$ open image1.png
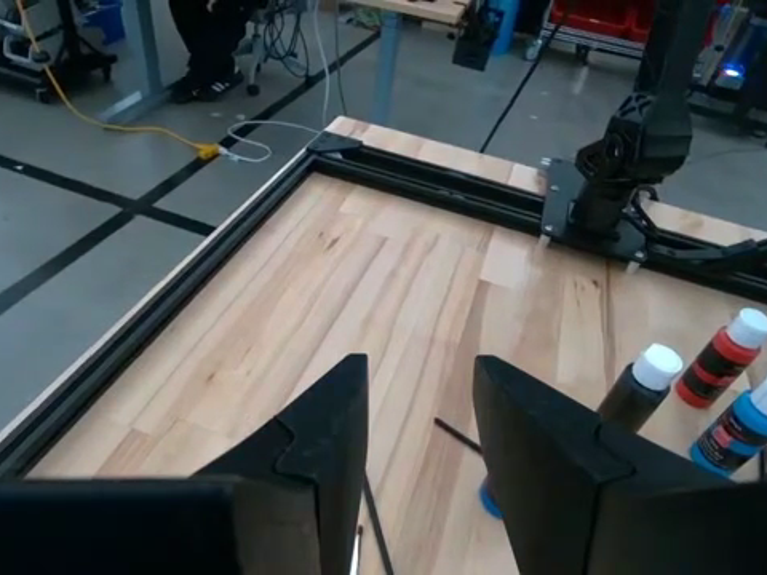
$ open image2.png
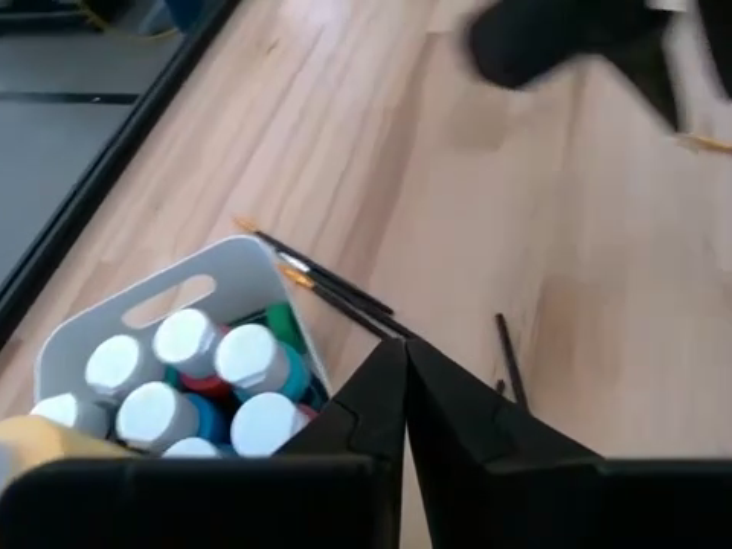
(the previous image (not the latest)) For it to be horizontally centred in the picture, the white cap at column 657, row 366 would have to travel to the left.
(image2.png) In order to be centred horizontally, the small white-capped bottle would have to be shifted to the right.
